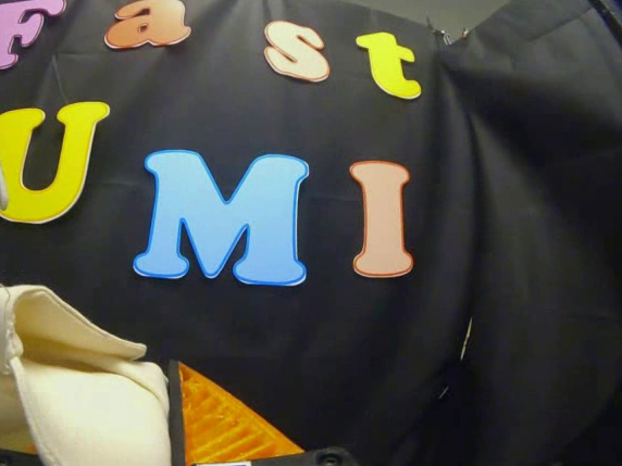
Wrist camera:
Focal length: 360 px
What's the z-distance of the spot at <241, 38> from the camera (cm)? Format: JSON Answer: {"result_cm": 72.4}
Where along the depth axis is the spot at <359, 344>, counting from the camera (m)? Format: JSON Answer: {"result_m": 0.725}
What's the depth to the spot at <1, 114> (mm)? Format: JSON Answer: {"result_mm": 476}
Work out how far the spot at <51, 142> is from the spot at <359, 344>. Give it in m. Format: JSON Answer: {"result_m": 0.806}
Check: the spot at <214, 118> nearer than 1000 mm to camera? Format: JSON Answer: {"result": true}
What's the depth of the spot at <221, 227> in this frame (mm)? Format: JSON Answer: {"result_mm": 630}
